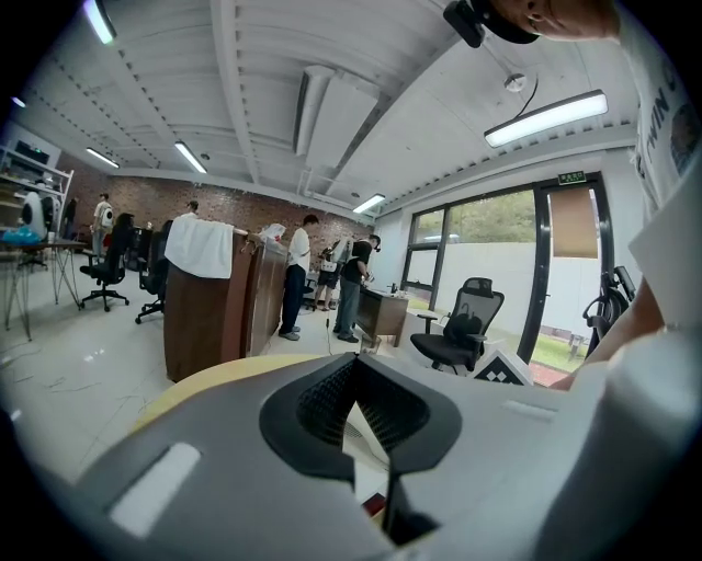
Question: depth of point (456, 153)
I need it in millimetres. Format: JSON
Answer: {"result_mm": 1792}

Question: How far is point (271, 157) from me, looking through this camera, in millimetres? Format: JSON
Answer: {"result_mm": 2624}

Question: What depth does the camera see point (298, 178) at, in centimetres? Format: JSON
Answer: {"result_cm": 334.4}

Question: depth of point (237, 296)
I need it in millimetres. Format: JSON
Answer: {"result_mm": 746}

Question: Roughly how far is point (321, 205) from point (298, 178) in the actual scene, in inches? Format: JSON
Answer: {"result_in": 36.9}

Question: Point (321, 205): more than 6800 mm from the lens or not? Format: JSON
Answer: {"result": false}

